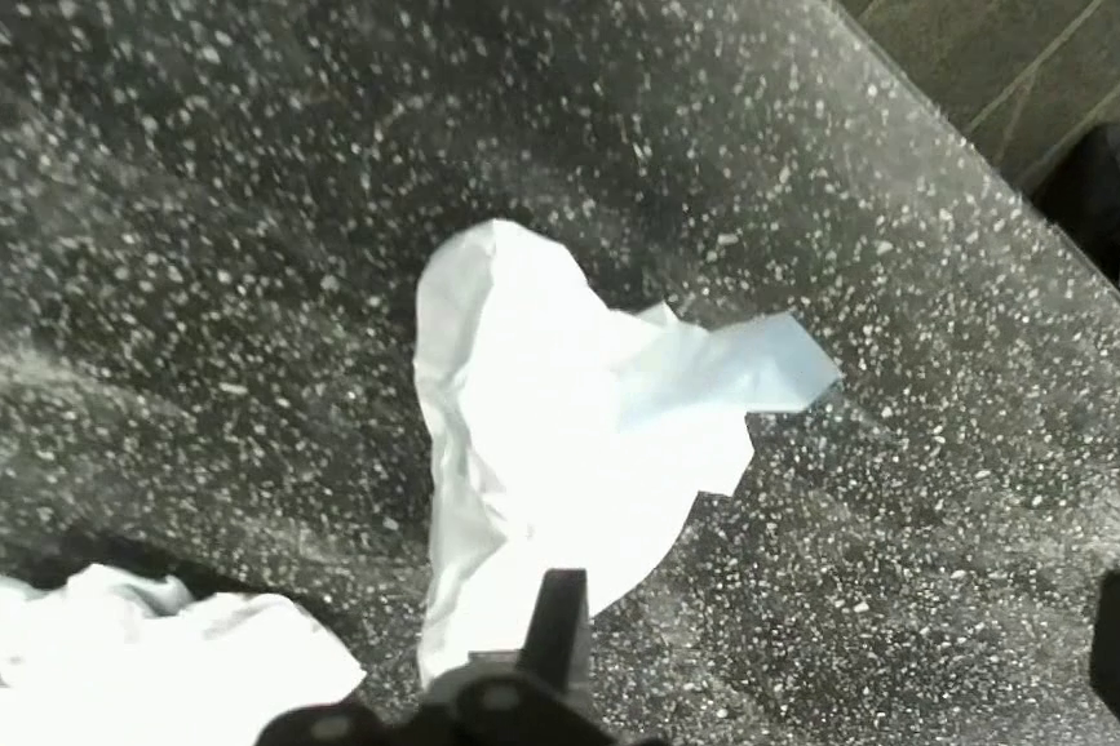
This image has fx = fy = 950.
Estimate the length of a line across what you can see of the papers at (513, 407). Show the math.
Physical size ~ 9.5 cm
Endpoints: (416, 310), (663, 557)
Apparent size = sqrt((663 - 416)**2 + (557 - 310)**2) = 349 px
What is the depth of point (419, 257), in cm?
24.5
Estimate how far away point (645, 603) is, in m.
0.34
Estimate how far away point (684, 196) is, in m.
0.24
